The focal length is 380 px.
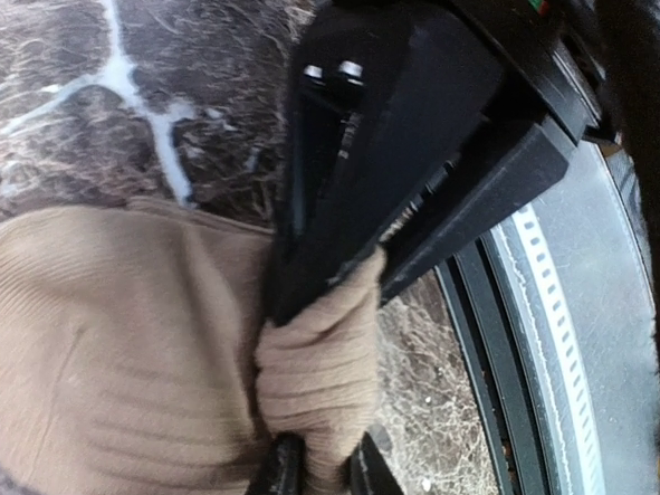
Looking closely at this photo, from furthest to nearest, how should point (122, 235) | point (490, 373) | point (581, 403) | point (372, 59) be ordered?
point (581, 403)
point (490, 373)
point (122, 235)
point (372, 59)

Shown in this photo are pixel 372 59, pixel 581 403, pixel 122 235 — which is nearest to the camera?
pixel 372 59

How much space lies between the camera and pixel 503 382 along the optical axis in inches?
6.53

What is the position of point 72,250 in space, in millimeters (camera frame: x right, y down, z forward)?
(-62, 1, 79)

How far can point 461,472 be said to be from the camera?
0.441 ft

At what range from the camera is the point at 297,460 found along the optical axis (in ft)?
0.254

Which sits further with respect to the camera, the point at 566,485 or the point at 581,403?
the point at 581,403

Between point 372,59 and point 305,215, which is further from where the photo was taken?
point 305,215

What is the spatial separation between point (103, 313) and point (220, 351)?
0.031 metres

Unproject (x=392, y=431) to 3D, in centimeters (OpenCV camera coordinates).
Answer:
(2.2, 6.4, 12.3)

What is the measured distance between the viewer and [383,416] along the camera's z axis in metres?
0.123

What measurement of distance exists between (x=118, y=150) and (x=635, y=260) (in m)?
0.610

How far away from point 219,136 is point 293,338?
2.98 inches

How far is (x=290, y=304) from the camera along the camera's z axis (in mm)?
85

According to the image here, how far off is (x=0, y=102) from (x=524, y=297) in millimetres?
249

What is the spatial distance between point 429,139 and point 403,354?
0.312 ft

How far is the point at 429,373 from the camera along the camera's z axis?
0.141m

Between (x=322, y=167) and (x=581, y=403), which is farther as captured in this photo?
(x=581, y=403)

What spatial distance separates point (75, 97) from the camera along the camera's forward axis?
9.7 centimetres

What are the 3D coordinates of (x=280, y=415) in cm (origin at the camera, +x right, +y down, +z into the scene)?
(-1.1, 3.9, 8.3)

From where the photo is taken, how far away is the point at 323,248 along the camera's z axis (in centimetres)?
7.7

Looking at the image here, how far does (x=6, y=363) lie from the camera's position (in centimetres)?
6.2

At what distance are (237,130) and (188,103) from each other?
2.0cm
